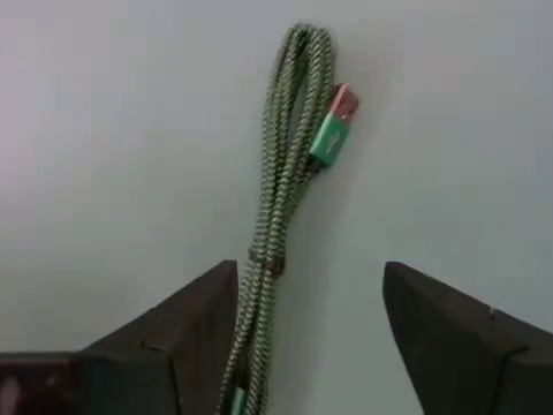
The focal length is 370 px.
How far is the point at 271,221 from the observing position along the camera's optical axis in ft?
0.456

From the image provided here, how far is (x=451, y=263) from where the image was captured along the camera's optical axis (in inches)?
5.57

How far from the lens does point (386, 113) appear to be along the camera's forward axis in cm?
14.4

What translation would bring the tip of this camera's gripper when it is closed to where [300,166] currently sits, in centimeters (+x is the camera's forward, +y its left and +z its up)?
(3.0, 0.2, 3.5)

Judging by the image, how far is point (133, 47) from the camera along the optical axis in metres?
0.147

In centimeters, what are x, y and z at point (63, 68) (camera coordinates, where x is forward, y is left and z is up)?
(14.8, 8.4, 5.5)

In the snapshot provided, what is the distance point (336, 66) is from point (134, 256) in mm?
108

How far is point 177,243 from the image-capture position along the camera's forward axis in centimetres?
14.5

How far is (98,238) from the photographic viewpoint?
14.6cm

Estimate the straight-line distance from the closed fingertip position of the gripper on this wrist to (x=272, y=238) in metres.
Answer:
0.033

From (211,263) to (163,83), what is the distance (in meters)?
0.073

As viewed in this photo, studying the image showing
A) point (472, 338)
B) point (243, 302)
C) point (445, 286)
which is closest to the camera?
point (472, 338)

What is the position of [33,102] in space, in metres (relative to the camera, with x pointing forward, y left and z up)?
(0.148, 0.096, 0.042)

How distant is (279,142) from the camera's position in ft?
0.456

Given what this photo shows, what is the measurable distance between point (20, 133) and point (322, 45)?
4.84 inches

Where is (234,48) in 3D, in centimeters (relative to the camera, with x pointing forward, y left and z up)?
(14.6, 1.6, 6.2)

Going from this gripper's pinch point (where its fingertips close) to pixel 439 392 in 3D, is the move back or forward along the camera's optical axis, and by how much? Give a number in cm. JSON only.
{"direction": "back", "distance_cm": 3.2}

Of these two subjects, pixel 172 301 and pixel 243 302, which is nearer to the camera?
pixel 172 301

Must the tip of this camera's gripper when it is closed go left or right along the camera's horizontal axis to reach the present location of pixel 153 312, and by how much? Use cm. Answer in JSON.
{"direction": "left", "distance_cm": 3.4}

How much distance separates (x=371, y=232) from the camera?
0.143m

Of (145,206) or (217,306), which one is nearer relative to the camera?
(217,306)

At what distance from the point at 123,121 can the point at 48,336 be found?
0.089m

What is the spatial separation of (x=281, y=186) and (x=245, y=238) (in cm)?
2.5

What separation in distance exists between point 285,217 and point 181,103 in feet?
0.198

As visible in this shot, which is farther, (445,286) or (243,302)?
(243,302)

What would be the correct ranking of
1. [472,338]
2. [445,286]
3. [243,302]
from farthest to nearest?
[243,302] → [445,286] → [472,338]

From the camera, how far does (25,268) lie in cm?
14.6
